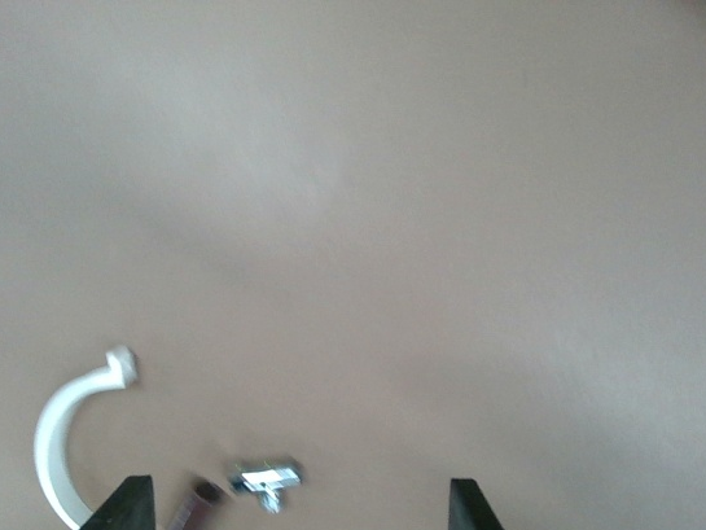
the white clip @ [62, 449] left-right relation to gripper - left
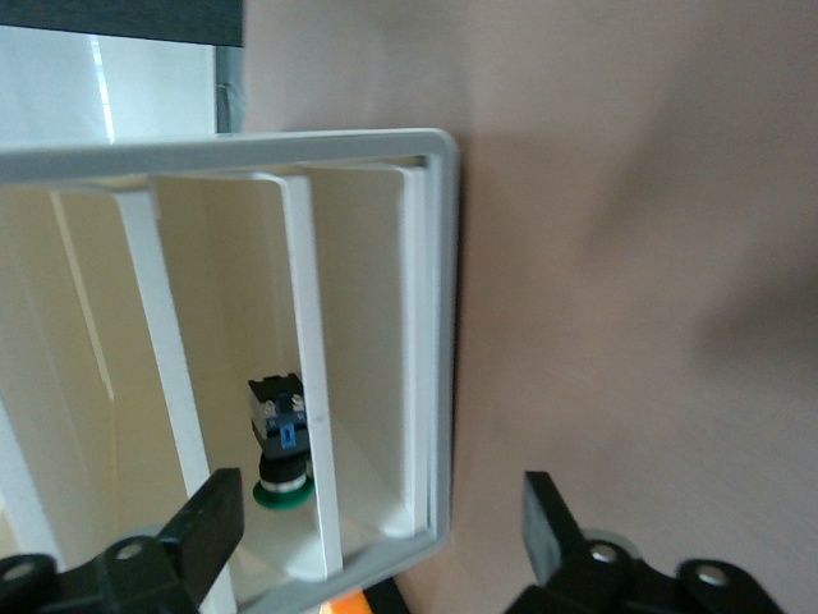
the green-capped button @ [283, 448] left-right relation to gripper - left
